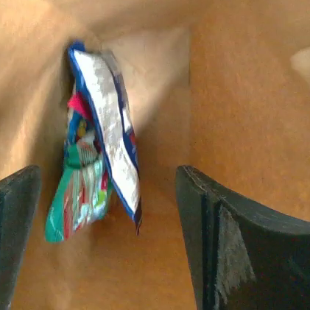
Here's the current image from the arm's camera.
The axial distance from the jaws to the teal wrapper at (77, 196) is 56mm.
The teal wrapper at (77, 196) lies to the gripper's left.
